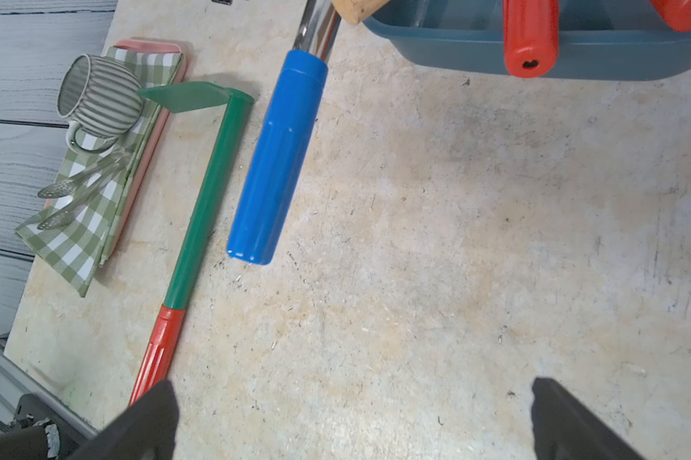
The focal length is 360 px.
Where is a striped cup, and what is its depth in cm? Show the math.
Pixel: (98, 96)
Edges: (57, 99), (140, 113)
Span in the image = √((140 − 57)² + (113 − 99)²) = 84 px
Actual span ≈ 11.0 cm
Distance from the camera = focal length × actual span ÷ span in the image = 360 × 11.0 ÷ 84 = 47.1 cm
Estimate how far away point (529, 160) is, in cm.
25.7
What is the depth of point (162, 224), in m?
0.45
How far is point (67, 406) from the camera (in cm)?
45.1
